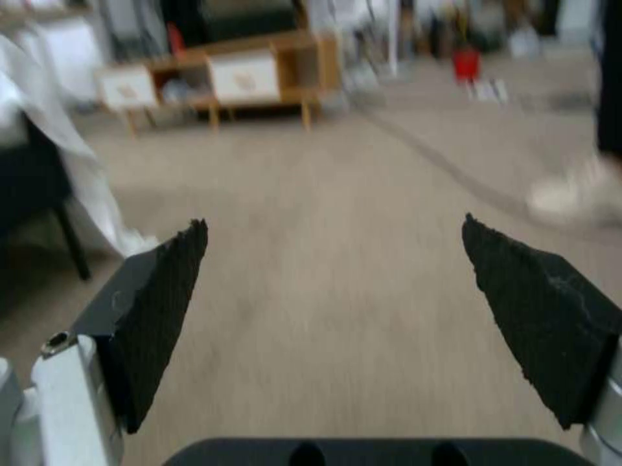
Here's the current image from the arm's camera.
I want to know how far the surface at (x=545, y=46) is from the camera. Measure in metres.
3.212 metres
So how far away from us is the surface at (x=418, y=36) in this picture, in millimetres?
4198 millimetres
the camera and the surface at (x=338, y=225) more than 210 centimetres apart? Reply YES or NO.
NO
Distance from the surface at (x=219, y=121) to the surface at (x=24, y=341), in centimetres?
191.9 centimetres
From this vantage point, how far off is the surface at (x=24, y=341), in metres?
0.757 metres
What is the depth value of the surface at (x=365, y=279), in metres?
0.815 metres
